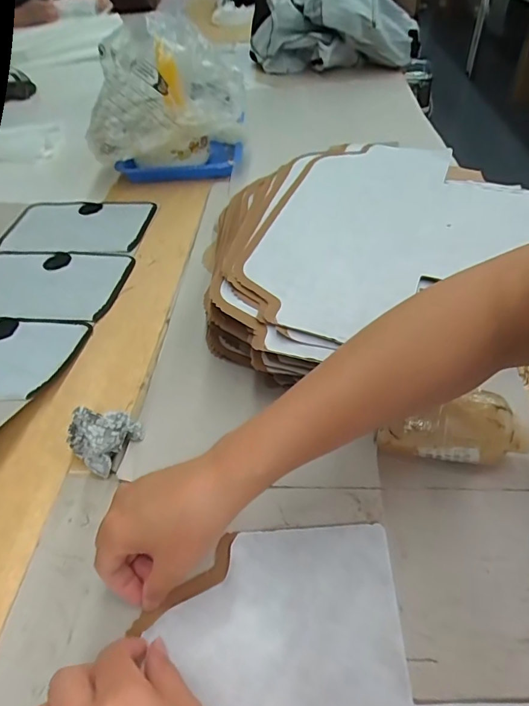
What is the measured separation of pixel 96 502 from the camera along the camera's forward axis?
385 mm

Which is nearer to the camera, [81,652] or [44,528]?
[81,652]

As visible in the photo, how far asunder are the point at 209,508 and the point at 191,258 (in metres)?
0.426

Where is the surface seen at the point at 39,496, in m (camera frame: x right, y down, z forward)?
(-0.192, 0.123, 0.388)

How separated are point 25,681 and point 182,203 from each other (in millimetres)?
622

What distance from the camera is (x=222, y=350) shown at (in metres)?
0.483

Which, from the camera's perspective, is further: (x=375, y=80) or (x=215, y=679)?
(x=375, y=80)

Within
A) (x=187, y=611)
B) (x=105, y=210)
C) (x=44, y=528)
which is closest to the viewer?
(x=187, y=611)

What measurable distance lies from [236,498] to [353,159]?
1.724ft

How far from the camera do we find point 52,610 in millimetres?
324

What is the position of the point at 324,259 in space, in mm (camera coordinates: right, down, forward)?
(64, -98, 480)

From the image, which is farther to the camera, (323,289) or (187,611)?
(323,289)

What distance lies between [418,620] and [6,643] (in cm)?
28.2

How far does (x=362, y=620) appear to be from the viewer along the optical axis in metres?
0.300

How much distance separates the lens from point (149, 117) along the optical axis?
2.193 ft

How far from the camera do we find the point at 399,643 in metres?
0.289

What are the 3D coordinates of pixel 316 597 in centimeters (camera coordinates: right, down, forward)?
(3.7, 17.1, 31.4)

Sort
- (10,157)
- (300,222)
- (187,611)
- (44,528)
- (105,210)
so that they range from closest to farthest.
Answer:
(187,611), (44,528), (300,222), (105,210), (10,157)

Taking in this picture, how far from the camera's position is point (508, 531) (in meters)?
0.331

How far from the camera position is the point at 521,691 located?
10.49 inches

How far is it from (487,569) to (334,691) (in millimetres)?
133

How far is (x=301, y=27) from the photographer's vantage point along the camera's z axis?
109.0 centimetres

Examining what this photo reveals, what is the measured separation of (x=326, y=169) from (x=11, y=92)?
36.17 inches
